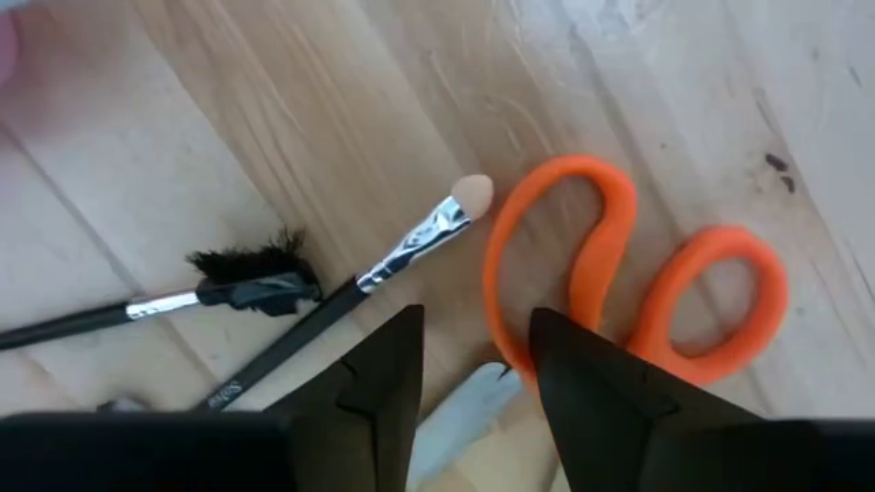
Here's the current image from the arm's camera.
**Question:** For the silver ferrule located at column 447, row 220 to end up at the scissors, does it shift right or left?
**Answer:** Right

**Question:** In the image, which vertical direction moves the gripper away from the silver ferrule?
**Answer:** Down

